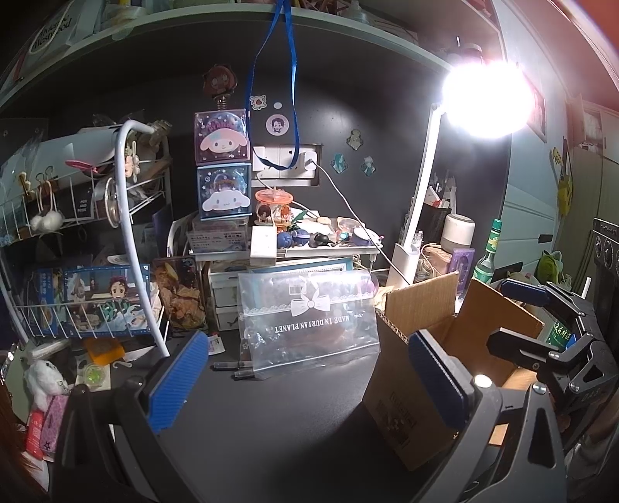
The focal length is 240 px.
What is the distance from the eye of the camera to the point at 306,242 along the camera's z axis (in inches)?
16.15

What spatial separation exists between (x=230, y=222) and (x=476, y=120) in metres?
0.490

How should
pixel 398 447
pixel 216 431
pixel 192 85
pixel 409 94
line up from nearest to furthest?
pixel 398 447, pixel 216 431, pixel 192 85, pixel 409 94

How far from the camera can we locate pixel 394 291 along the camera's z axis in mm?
238

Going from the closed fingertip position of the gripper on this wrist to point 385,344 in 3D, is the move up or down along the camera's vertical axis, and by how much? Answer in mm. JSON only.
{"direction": "down", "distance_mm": 47}

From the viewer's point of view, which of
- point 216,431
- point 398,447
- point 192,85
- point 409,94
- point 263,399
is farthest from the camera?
point 409,94

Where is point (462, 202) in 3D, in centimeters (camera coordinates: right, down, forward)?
(45.2, -17.3, 57.8)

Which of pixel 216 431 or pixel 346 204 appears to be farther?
pixel 346 204

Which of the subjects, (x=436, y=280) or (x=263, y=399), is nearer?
(x=436, y=280)

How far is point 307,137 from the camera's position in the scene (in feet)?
1.579

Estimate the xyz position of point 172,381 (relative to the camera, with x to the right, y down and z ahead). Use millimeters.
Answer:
(-52, 46, 72)

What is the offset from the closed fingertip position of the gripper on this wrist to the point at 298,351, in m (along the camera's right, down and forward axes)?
(-0.016, 0.107, 0.223)

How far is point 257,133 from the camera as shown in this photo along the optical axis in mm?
445

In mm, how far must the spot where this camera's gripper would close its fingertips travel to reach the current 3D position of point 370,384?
205

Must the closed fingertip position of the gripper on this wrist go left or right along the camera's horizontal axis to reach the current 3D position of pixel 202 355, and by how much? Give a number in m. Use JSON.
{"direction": "left", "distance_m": 0.051}

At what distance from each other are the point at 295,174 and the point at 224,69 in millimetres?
293

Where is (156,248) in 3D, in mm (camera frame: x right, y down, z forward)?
(-338, -28, 448)

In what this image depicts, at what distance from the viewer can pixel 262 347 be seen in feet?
1.101

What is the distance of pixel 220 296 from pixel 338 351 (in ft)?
0.725

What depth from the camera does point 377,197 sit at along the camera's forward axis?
59.0cm

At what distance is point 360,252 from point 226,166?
0.896ft

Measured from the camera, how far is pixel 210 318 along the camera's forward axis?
401 millimetres

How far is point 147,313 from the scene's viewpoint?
0.259 meters

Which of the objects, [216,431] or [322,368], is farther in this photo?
[322,368]

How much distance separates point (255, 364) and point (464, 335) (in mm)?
317

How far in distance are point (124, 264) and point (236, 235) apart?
0.199 metres

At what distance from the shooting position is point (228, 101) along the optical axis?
0.394 m
